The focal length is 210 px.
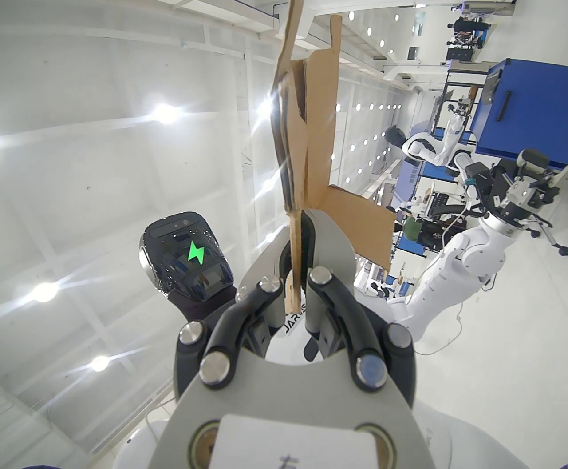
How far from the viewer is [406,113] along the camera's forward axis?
6.739 metres

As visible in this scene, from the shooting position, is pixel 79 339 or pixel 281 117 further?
pixel 79 339

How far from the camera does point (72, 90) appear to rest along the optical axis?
2701mm

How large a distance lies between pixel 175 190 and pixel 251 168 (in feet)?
5.748

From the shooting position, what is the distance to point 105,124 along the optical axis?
3.178 meters

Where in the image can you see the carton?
(306, 146)

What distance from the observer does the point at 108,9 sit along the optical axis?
8.219ft

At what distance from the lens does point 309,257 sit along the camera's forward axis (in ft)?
0.338

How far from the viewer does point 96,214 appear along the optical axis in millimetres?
3468

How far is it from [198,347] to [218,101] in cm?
512.6

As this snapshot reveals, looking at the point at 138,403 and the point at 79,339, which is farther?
the point at 138,403

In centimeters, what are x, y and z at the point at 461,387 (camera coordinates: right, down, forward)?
(187.7, 173.1, 220.8)

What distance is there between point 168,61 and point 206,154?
168.5 centimetres

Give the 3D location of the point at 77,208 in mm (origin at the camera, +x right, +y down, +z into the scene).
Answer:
(-3420, -331, 3250)

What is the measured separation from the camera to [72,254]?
10.790 feet

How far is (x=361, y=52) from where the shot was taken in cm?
557.3

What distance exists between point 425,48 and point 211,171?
6.331 metres

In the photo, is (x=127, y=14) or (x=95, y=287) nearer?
(x=127, y=14)
